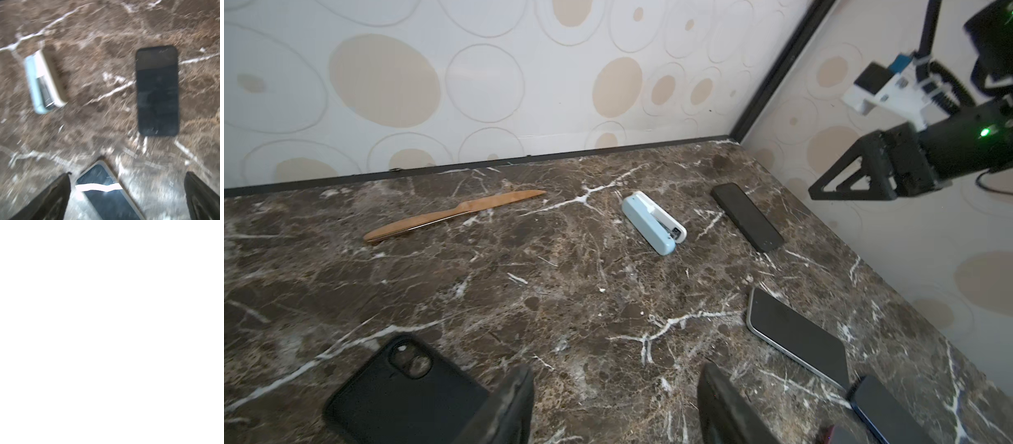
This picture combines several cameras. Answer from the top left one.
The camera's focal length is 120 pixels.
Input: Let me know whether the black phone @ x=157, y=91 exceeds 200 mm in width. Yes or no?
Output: No
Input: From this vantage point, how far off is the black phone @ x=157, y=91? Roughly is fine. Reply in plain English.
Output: That's 216 mm.
